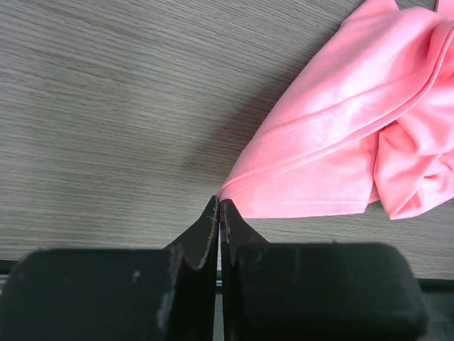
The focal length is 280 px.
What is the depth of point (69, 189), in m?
0.18
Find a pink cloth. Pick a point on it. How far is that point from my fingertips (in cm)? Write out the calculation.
Where the fingertips would meet: pixel (221, 206), depth ≈ 14.9 cm
Pink cloth: pixel (358, 134), depth ≈ 20.6 cm
Ahead = object depth − fingertip depth = 20.6 − 14.9 = 5.7 cm
Right of the fingertips ≈ 10.1 cm
Down from the fingertips ≈ -4.6 cm
Straight-line distance = √(ahead² + right² + down²) = √(5.7² + 10.1² + (-4.6)²) = 12.5 cm
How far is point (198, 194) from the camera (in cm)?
21.4
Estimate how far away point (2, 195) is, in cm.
17.2
